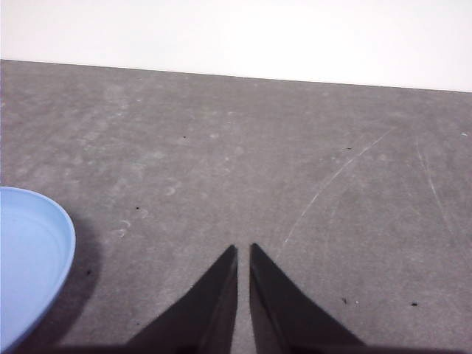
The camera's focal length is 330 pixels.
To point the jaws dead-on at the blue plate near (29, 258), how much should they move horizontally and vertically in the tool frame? Needs 0.169 metres left and 0.084 metres down to point at the blue plate near (29, 258).
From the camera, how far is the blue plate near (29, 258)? It's roughly 0.264 metres from the lens.
